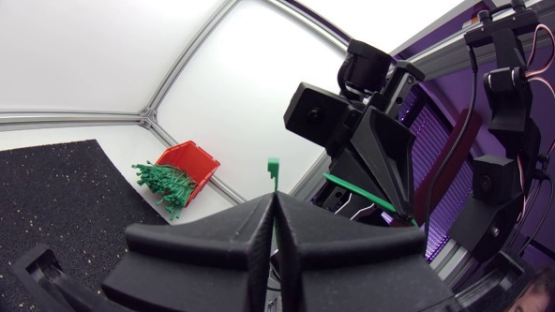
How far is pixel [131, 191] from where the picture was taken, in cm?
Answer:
approximately 45.0 centimeters
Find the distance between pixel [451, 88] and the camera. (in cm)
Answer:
approximately 179.8 centimeters
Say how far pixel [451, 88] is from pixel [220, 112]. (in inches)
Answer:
approximately 100.9 inches
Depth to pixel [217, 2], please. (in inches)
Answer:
approximately 27.2 inches
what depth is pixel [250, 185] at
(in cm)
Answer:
approximately 85.4 centimeters
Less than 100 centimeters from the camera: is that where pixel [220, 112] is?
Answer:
yes
